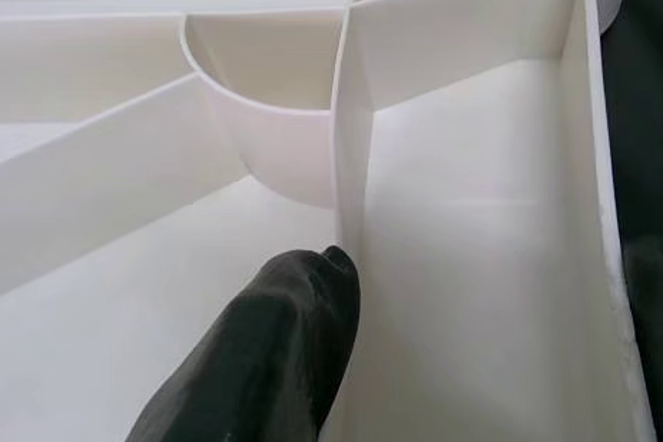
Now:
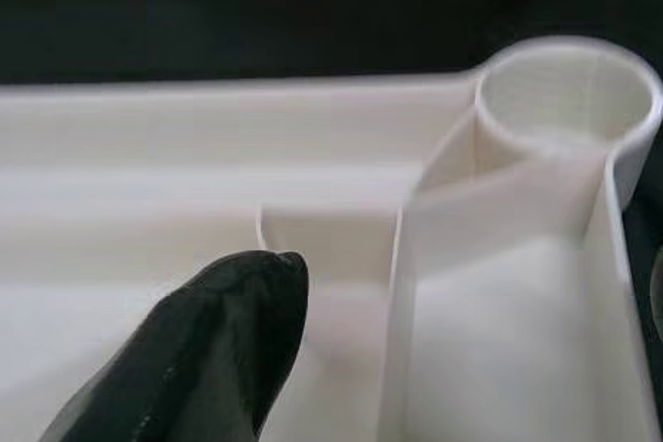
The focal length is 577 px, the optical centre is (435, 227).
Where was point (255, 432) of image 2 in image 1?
on the gripper
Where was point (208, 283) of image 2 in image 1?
on the gripper
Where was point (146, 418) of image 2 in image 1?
on the gripper
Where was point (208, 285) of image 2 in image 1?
on the gripper
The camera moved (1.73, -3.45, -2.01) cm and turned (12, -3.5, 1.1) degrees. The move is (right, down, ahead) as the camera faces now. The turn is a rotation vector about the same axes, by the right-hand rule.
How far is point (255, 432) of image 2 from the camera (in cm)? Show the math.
Same point in image 1: it moves with the camera, so can't triangulate
Depth ≈ 8.5 cm
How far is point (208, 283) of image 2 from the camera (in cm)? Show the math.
Same point in image 1: it moves with the camera, so can't triangulate
Depth ≈ 7.8 cm
